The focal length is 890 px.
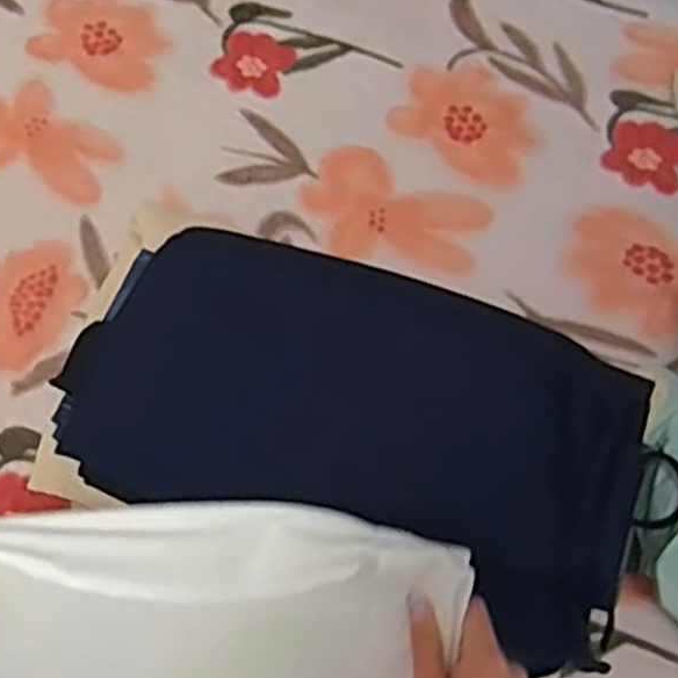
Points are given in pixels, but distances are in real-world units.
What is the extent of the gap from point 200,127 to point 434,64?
28.5cm

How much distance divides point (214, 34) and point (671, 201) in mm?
558

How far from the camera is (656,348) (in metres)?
0.898

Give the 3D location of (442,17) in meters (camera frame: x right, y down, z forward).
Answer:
(0.125, -0.388, 1.067)

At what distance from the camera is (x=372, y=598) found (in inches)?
20.85

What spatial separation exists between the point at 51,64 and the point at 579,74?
0.621 meters

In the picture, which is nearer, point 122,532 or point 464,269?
point 122,532

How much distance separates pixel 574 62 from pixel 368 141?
27.1 centimetres

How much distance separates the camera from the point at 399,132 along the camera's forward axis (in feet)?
3.293

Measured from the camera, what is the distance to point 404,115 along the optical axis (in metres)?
1.013

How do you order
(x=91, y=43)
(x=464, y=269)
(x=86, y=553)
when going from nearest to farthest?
(x=86, y=553) → (x=464, y=269) → (x=91, y=43)

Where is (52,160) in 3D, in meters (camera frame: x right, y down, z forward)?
(-0.325, -0.203, 0.996)

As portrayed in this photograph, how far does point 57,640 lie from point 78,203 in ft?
1.805

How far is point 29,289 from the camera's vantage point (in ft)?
3.081

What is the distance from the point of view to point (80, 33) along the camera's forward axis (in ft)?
3.428

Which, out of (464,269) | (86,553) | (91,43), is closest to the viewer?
(86,553)

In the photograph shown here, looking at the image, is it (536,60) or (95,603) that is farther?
(536,60)

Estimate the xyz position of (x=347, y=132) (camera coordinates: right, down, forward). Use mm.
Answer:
(10, -235, 1006)

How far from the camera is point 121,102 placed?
3.342 feet

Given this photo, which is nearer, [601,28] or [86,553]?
[86,553]

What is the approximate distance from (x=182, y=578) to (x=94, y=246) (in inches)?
20.65

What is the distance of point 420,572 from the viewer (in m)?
0.516

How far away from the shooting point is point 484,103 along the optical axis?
40.15 inches
